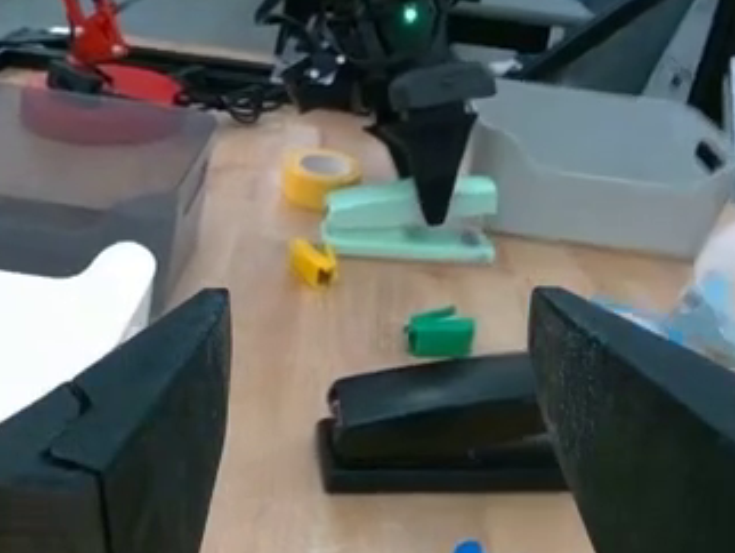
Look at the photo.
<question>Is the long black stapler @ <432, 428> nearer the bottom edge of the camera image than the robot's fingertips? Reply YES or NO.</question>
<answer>YES.</answer>
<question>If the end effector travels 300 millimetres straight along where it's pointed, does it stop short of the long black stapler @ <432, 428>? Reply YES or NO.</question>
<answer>NO</answer>
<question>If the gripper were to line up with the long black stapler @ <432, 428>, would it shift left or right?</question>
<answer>Right, judging by the image.</answer>
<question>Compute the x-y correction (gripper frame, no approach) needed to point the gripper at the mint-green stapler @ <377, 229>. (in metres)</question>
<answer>Go 0.034 metres to the right and 0.145 metres down.</answer>
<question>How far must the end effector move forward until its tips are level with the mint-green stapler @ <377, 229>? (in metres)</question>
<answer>Approximately 0.363 metres.</answer>
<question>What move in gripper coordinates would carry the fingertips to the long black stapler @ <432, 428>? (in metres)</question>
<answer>The TCP reaches the long black stapler @ <432, 428> after a tool-frame translation of 0.040 metres to the right, 0.144 metres down and 0.156 metres forward.</answer>
